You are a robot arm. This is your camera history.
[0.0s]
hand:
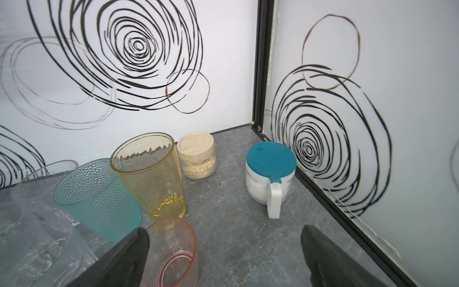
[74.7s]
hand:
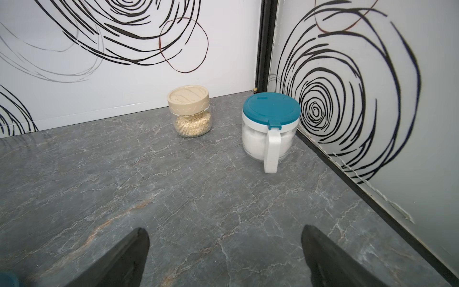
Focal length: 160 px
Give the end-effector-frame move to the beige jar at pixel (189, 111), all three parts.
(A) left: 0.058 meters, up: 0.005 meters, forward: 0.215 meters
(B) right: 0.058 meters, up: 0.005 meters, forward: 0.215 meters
A
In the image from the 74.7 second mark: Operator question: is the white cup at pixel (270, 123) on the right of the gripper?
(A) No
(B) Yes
B
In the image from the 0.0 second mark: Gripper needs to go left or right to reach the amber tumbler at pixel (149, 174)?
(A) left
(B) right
A
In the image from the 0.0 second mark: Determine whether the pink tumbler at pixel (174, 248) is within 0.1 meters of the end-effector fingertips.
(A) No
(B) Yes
A
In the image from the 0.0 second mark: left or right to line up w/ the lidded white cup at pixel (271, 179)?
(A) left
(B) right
B
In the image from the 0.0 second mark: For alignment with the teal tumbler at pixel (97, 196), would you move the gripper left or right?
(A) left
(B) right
A
